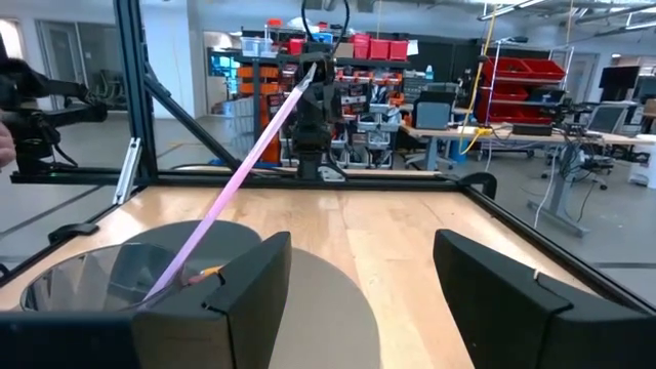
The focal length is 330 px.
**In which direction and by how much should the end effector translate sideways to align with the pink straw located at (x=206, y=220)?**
Best guess: 93 millimeters to the left.

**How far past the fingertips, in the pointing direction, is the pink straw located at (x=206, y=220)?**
About 104 millimeters along the axis.

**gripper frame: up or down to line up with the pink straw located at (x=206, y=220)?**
Shift down.

